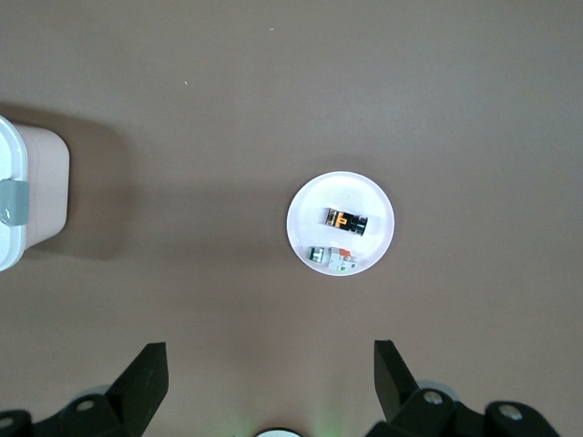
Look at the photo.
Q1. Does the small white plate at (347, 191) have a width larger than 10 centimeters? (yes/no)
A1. Yes.

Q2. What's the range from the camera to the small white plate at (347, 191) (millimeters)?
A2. About 610 millimeters.

